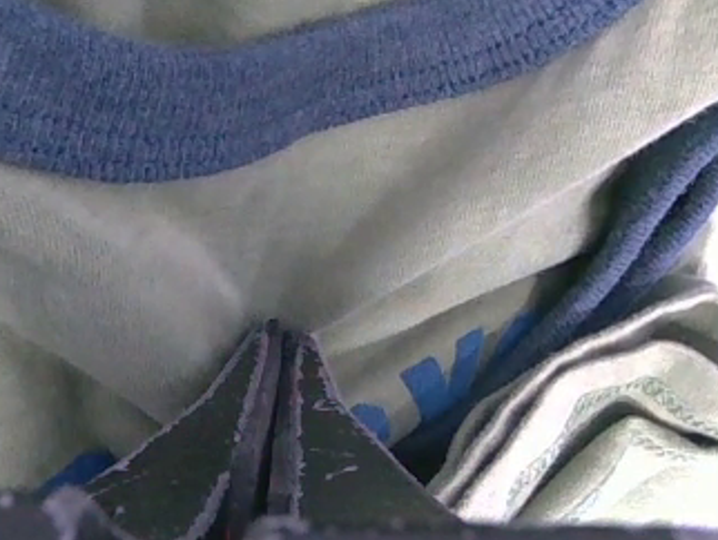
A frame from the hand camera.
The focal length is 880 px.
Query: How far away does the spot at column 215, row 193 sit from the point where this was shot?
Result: 126 millimetres
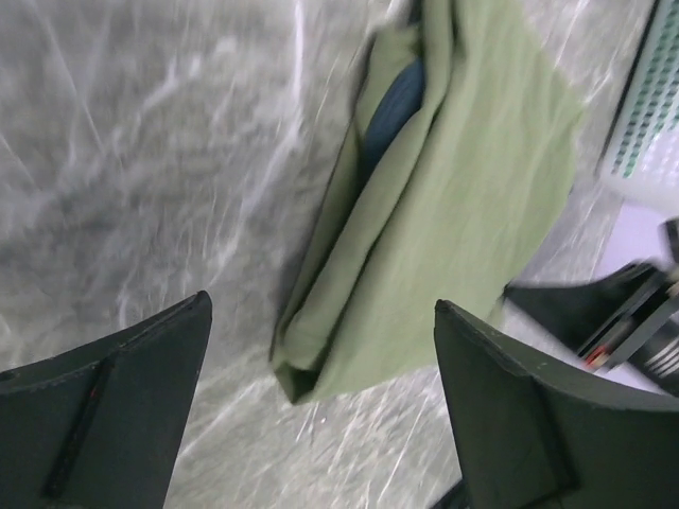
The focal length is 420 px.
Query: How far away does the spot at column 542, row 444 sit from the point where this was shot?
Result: 70 millimetres
